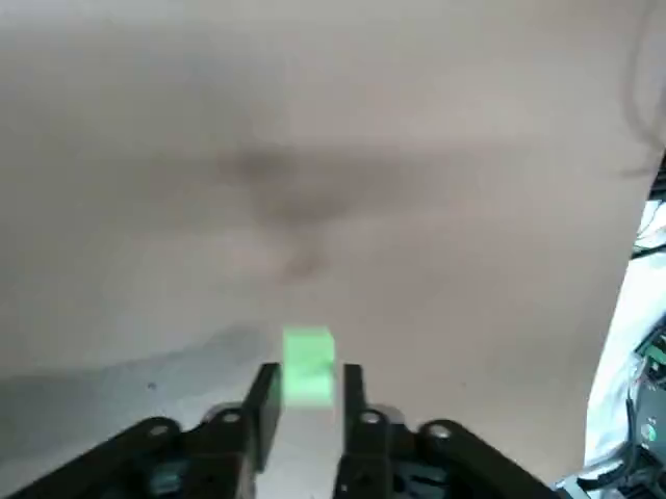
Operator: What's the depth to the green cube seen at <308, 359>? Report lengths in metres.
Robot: 0.150m
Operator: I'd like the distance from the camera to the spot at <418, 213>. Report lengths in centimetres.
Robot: 19.7cm
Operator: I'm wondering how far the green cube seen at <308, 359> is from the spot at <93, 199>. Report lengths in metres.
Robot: 0.101m
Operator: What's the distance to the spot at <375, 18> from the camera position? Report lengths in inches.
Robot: 6.1in
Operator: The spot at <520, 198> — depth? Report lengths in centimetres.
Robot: 21.3cm
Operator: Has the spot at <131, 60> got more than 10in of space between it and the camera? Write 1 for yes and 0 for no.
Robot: 0
